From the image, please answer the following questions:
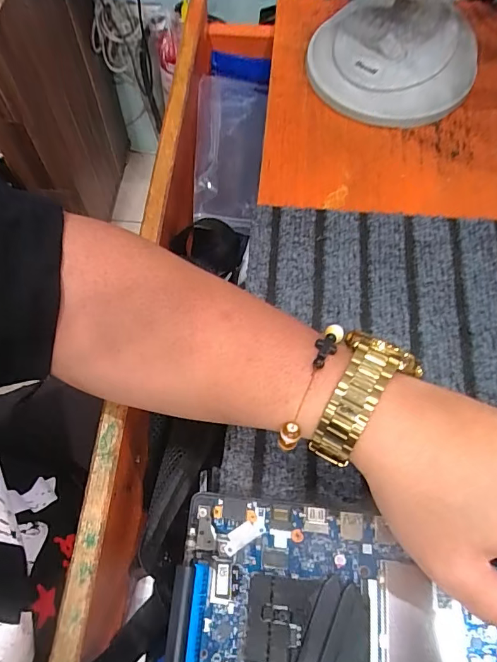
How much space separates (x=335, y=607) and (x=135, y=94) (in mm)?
1511

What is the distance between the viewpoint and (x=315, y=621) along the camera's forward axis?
223mm

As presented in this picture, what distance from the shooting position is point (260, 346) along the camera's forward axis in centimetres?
22.4

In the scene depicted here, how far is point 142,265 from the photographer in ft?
0.805

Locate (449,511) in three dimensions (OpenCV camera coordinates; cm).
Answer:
(8.8, 8.0, 18.8)

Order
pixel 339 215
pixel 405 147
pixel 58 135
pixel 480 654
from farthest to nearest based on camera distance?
pixel 58 135 > pixel 405 147 > pixel 339 215 > pixel 480 654

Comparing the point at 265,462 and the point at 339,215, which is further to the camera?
the point at 339,215

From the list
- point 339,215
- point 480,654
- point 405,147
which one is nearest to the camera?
point 480,654

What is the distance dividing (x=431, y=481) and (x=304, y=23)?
0.505 meters

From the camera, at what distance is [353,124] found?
0.419 m

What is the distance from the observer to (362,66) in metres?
0.420

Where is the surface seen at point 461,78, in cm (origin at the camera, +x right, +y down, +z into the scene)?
(19.2, -22.8, 42.7)

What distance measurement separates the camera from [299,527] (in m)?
0.245

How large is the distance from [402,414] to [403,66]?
1.155 feet

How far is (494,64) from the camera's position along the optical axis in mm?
469

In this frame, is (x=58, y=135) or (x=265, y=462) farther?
(x=58, y=135)

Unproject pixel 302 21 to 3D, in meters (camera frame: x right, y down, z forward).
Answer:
(0.056, -0.334, 0.500)

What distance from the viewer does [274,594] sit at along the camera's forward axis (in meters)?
0.226

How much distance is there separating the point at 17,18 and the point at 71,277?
832mm

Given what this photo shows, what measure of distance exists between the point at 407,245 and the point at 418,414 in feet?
0.629

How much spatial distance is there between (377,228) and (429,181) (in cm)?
7.8

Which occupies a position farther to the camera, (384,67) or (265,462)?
(384,67)

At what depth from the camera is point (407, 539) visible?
0.197 m
